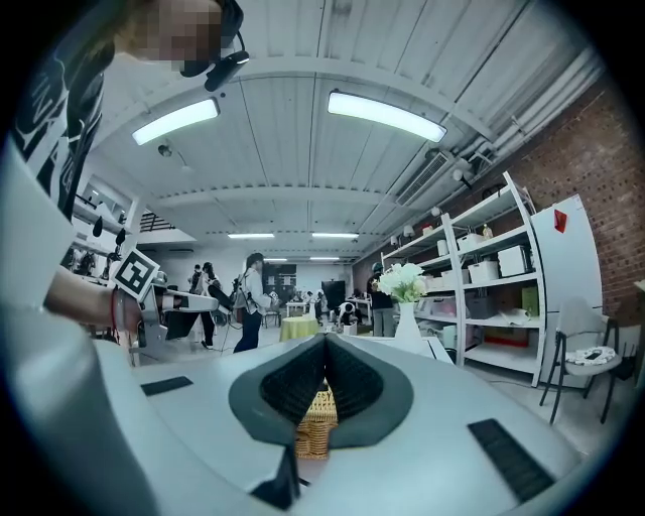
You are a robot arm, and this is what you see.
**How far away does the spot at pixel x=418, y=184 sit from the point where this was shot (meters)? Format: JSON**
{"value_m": 2.15}

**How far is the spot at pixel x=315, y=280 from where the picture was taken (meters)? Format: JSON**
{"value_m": 5.53}

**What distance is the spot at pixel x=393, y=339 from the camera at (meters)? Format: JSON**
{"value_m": 0.71}

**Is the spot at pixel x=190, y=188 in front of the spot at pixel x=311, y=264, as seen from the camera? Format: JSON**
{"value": true}

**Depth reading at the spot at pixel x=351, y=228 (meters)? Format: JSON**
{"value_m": 4.39}

